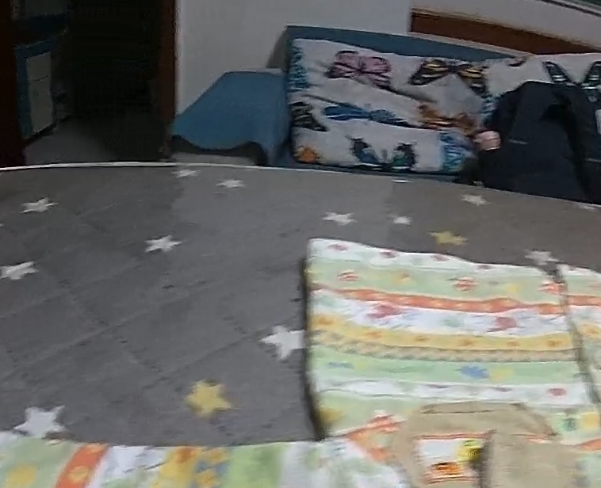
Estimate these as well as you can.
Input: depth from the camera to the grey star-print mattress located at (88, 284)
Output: 13.3 inches, roughly.
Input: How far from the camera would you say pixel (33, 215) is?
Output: Estimated at 17.1 inches.
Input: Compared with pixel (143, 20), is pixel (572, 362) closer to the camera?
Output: yep
